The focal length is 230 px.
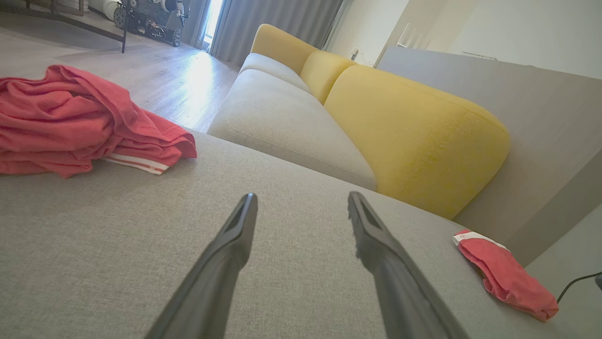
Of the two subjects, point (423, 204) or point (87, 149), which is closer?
point (87, 149)

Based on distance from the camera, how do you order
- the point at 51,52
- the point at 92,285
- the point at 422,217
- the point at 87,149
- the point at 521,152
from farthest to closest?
the point at 51,52
the point at 521,152
the point at 422,217
the point at 87,149
the point at 92,285

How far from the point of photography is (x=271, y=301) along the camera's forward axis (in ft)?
0.696

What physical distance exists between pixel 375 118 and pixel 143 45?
240.4cm

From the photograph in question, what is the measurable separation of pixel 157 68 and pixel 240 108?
155.3 centimetres

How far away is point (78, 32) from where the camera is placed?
5.501 feet

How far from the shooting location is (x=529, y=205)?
2.177 ft

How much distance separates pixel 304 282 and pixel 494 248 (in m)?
0.429

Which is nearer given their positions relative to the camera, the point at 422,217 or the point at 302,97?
the point at 422,217

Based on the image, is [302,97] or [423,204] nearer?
[423,204]

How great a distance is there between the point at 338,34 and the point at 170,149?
10.527 feet

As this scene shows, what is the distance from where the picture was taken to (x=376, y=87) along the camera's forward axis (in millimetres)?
1074

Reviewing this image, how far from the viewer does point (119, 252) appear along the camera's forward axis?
18.9cm

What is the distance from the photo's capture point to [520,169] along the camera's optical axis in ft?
2.337

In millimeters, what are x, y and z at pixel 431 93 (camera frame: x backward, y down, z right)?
(-795, -301, 458)

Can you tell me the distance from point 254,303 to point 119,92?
0.826 feet

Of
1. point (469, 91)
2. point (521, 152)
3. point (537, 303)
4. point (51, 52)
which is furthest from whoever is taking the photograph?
point (51, 52)

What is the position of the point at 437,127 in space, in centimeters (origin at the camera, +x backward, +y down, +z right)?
(-69.0, -15.9, 41.3)

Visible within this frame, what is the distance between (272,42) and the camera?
2606 millimetres

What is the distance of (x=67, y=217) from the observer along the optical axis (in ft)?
0.634

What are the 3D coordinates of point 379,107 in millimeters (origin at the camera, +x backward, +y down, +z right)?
(-993, -315, 342)

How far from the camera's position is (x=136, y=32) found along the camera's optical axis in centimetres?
241.4

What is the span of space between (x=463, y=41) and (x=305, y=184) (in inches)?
66.16
